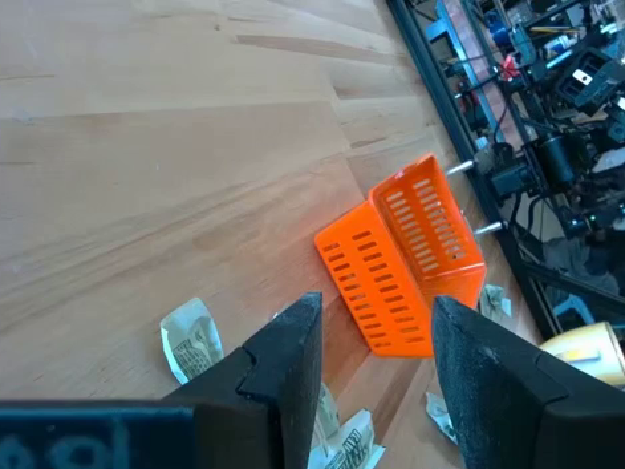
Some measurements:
Robot, how far are your fingertips from the orange bin @ (377, 263)?
(A) 140 mm
(B) 89 mm
-> A
